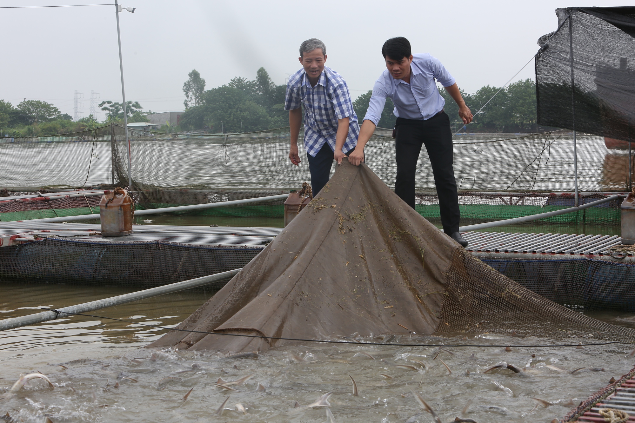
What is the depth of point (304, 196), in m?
5.176
